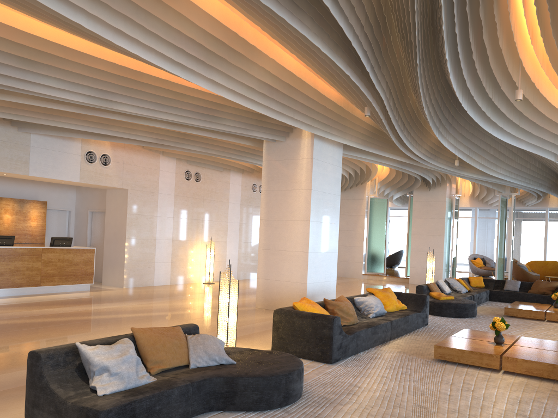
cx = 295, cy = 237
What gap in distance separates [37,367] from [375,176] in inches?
653

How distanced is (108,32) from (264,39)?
2.02m

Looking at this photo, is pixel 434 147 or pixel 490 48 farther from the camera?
pixel 434 147

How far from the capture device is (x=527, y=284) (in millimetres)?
13671

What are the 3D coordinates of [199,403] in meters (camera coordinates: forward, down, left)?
(3.92, 1.35, 0.78)

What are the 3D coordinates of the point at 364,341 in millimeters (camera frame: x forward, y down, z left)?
(6500, 1410, -922)

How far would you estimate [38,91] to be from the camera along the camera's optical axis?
23.6 feet

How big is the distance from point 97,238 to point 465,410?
11891 millimetres

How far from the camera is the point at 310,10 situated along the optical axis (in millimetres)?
4660

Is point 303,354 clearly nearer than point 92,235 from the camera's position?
Yes

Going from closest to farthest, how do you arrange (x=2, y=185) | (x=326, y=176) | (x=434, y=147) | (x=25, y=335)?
(x=25, y=335), (x=326, y=176), (x=434, y=147), (x=2, y=185)

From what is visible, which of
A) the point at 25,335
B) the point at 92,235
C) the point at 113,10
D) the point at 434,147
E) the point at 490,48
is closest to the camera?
the point at 113,10

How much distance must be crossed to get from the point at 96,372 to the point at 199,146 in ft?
28.3

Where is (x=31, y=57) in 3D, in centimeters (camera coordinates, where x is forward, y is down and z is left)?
(650, -241, 356)

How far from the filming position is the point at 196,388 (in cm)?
390

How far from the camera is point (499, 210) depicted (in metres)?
17.0

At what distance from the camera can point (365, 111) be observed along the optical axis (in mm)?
7629

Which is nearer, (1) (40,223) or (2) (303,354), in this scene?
(2) (303,354)

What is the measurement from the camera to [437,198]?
1786cm

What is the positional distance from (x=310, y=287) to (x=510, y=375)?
15.2 ft

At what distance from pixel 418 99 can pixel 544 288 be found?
335 inches

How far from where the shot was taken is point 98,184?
11.9 m

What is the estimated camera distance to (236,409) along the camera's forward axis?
13.3ft
